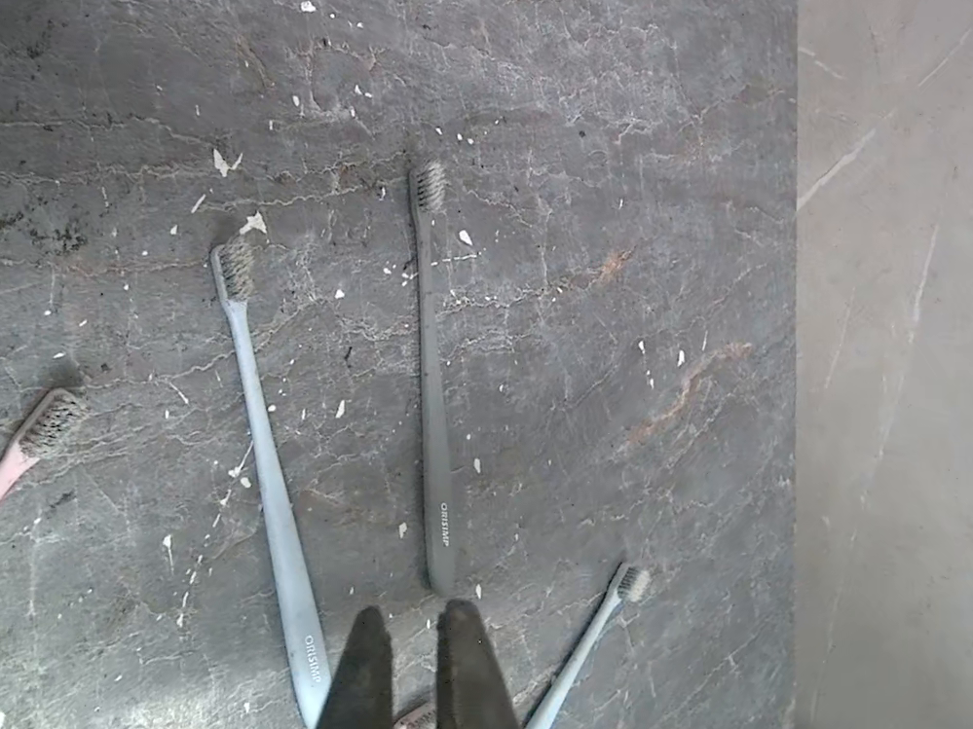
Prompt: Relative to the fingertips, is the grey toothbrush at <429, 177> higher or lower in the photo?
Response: Higher.

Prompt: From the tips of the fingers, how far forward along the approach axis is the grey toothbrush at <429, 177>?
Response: Roughly 21.9 centimeters.

